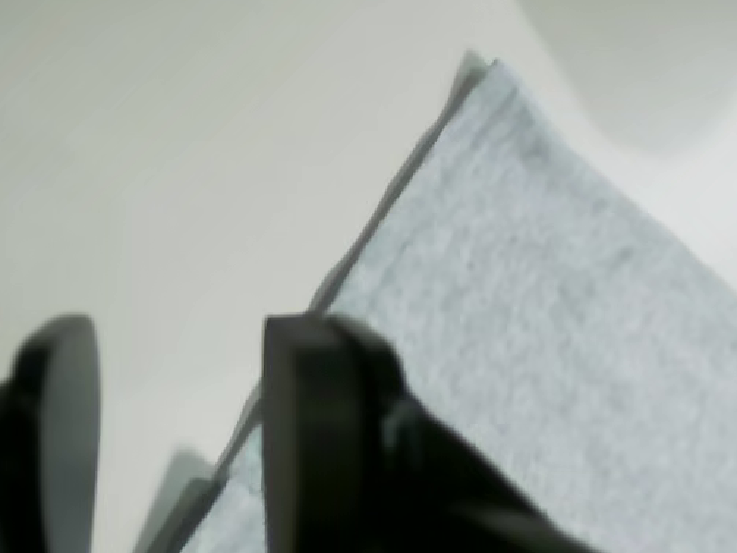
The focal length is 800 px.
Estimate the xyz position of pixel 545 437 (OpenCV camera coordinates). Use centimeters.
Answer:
(6.5, 6.2, 31.8)

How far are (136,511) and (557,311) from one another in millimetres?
186

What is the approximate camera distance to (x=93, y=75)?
0.895 feet

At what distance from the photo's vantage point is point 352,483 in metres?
0.085

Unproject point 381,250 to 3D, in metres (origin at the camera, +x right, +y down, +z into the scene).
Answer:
(0.003, -0.009, 0.307)

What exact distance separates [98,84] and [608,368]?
0.736 ft

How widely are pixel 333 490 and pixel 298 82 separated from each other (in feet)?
0.818

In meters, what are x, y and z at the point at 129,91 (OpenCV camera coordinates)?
(-0.084, -0.065, 0.278)

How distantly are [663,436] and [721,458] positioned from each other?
0.030 m

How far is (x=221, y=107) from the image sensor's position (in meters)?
0.295

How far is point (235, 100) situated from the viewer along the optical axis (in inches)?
11.74

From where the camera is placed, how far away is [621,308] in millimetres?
355

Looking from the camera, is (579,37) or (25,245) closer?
(25,245)

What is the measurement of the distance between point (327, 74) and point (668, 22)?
0.187 meters

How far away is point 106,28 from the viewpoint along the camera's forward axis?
0.920 ft

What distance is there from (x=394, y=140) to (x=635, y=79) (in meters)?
0.135

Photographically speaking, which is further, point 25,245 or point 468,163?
point 468,163

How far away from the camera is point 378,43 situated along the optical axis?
0.339 meters

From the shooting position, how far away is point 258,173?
0.964 ft

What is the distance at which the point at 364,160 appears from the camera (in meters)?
0.318
